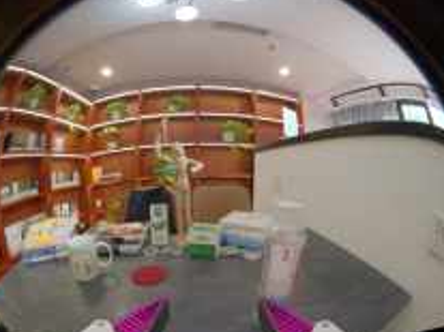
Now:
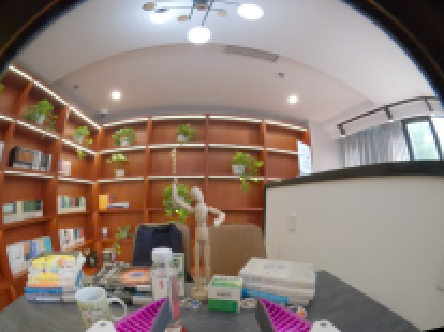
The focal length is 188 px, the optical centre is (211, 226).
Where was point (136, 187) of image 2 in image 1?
[128, 157]
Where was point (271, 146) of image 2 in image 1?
[262, 115]
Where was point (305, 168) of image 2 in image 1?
[290, 131]
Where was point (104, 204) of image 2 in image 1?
[97, 176]
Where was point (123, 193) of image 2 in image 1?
[115, 164]
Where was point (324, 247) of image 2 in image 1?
[308, 205]
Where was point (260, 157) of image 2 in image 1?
[251, 125]
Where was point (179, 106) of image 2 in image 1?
[169, 78]
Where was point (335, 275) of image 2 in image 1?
[319, 232]
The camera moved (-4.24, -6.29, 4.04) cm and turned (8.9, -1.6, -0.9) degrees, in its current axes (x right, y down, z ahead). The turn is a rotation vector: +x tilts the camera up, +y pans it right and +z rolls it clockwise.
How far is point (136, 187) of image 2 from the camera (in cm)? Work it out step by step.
Same point in image 1: (128, 157)
Lens distortion: too large to triangulate
Depth by eye ≈ 246.8 cm
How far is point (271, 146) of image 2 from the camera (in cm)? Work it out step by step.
Same point in image 1: (262, 115)
Lens distortion: too large to triangulate
Depth by eye ≈ 251.6 cm
